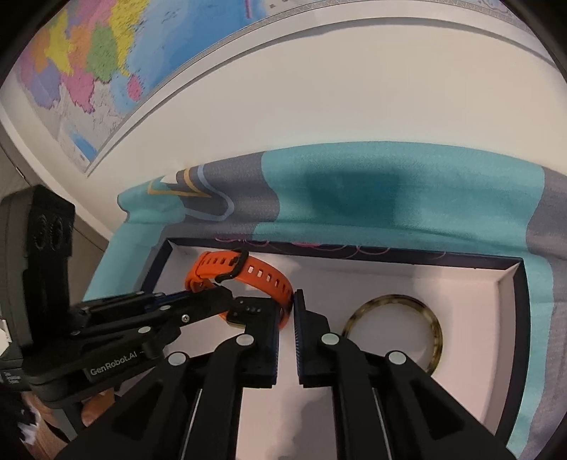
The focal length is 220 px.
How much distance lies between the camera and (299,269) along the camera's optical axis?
0.155m

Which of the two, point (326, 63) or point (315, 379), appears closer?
point (315, 379)

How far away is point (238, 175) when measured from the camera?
0.677 feet

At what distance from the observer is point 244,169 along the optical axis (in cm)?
20.0

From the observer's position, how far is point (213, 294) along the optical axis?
0.135m

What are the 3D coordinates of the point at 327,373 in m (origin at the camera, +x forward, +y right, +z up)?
(0.065, 0.015, -0.045)

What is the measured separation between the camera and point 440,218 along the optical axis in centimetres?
14.4

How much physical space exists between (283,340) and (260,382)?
0.236ft

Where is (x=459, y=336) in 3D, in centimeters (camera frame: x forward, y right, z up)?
(8.9, 10.4, -5.5)

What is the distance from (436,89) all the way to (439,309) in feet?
0.461

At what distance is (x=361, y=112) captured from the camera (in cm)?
12.8

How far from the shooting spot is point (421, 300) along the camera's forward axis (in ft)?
0.364

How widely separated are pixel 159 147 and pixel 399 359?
0.318m

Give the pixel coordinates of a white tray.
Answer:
[510,294]

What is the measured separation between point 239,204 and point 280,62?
6.50 inches

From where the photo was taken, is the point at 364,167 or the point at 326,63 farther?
the point at 364,167

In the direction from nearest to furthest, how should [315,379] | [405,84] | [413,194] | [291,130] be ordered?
[315,379]
[405,84]
[413,194]
[291,130]

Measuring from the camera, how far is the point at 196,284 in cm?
13.5
